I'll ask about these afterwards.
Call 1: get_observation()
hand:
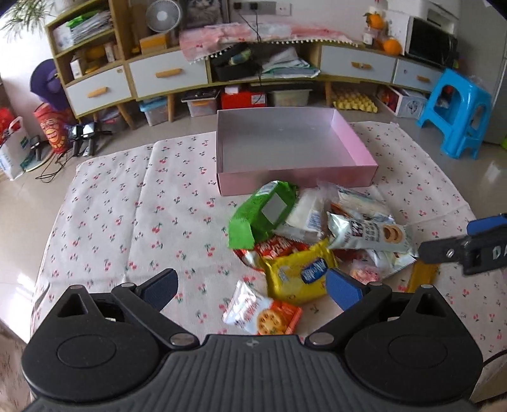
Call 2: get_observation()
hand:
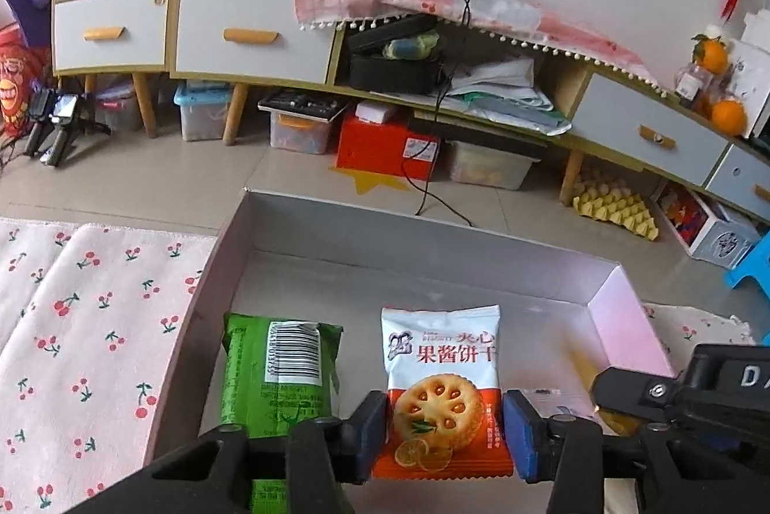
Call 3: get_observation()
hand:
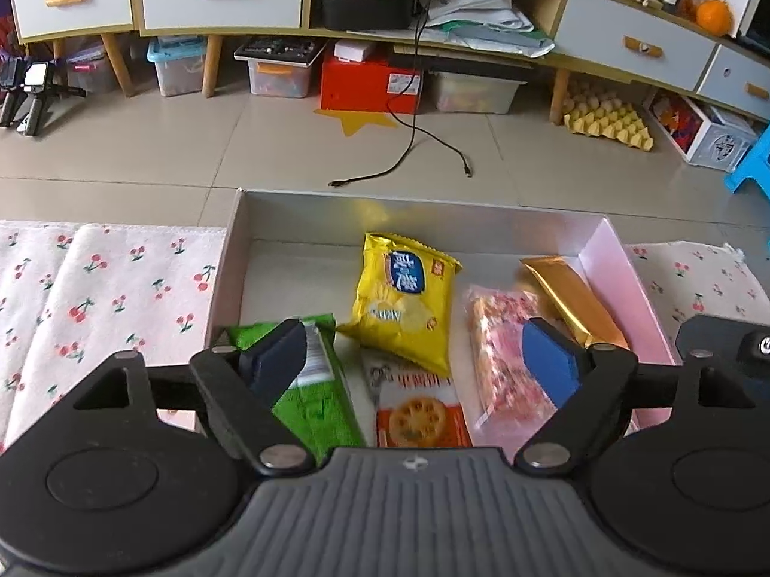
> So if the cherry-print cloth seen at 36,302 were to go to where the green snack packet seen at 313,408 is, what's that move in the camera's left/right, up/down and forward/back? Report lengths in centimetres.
right: 20.3 centimeters; down: 2.3 centimeters; back: 4.0 centimeters
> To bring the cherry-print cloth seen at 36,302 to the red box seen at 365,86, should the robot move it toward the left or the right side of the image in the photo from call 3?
right
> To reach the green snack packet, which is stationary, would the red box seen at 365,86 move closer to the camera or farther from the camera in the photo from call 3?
closer
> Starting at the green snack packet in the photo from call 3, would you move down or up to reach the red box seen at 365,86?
up
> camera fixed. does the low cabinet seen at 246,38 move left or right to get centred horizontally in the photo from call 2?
right
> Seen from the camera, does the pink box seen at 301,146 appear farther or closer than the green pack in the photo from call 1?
farther
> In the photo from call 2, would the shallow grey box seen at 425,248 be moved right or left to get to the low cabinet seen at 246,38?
left
